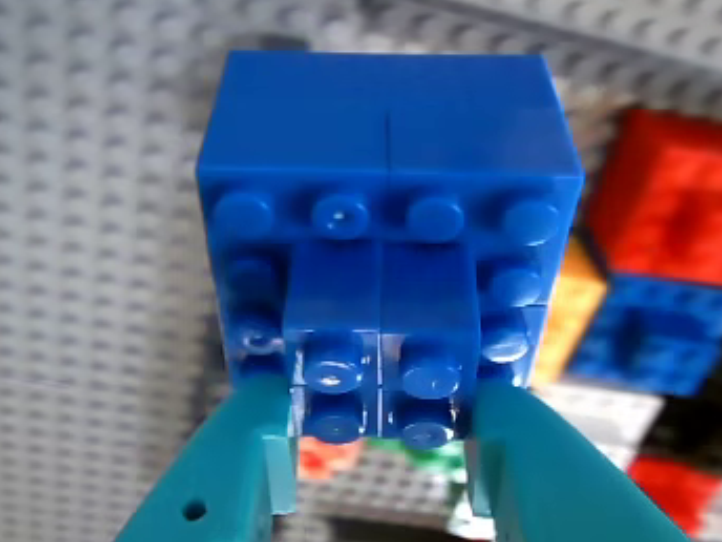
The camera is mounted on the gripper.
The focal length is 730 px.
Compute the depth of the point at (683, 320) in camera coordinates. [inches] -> 6.4 in from the camera.
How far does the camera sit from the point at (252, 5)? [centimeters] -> Roughly 13.3 cm.
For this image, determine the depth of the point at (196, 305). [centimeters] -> It's about 17.9 cm away.
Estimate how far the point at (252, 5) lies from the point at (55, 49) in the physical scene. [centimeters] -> About 3.9 cm apart.
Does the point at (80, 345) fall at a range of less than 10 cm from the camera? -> No.
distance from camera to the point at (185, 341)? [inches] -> Close to 7.4 in.
